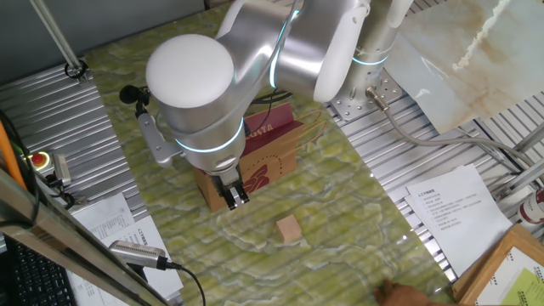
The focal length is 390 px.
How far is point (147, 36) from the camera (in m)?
0.40
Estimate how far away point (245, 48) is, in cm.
43.9
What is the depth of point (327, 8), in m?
0.47
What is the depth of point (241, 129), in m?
0.55
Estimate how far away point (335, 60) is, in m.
0.46
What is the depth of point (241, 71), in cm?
43.6
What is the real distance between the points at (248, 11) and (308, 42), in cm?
8.2
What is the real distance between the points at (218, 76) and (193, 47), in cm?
3.7
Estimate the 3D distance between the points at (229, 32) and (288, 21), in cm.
7.6
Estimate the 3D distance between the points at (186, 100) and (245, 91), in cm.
8.9
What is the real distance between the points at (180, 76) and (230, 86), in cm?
6.5
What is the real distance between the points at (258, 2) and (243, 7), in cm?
2.4
